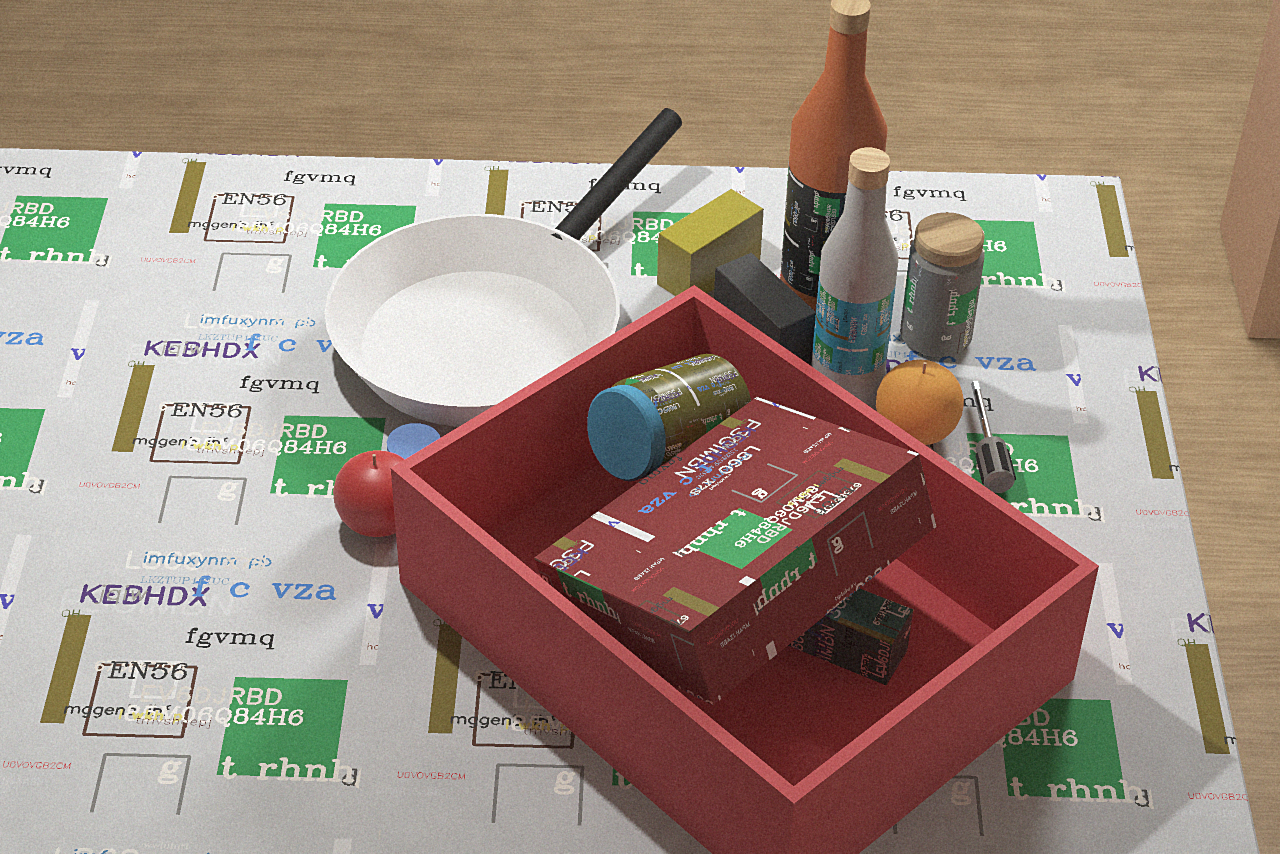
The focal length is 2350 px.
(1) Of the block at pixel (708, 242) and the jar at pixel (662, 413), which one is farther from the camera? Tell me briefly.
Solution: Probably the block.
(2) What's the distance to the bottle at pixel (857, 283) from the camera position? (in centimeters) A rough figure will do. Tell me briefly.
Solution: Roughly 180 centimeters from the viewpoint.
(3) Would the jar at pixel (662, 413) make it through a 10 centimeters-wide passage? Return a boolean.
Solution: True
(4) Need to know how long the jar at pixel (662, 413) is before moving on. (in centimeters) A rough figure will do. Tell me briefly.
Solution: close to 12 centimeters
